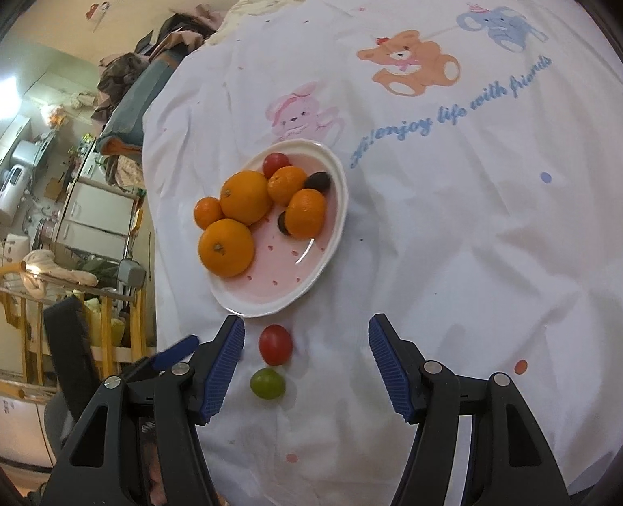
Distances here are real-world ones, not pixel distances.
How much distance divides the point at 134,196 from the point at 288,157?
8.946ft

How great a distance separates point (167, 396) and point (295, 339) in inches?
6.60

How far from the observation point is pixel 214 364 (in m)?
0.079

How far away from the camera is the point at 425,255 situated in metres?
0.167

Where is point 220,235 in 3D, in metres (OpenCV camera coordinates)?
(-0.093, -0.018, 0.244)

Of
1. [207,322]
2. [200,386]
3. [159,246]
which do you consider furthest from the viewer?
[159,246]

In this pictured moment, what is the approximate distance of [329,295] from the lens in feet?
0.699

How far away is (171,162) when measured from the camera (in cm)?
42.3

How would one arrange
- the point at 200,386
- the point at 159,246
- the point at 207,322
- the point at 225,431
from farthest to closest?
the point at 159,246 > the point at 207,322 > the point at 225,431 > the point at 200,386

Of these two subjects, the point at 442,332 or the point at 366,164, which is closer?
the point at 442,332

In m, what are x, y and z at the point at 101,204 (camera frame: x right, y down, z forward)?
(-2.114, -0.499, 1.837)

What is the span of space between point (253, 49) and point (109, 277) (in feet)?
7.339

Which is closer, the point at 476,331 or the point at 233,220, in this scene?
the point at 476,331

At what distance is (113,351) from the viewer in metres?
1.139

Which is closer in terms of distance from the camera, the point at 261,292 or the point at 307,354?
the point at 307,354

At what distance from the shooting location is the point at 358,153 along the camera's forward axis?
0.222m

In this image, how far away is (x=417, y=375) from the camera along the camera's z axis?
73mm

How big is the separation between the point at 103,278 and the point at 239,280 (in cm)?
225.1

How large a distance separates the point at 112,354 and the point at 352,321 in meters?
1.711

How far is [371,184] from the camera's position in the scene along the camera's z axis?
19.9 cm

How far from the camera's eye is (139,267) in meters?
1.607

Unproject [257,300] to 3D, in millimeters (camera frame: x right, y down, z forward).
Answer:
(-53, 47, 243)

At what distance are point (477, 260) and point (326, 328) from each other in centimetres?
13.4
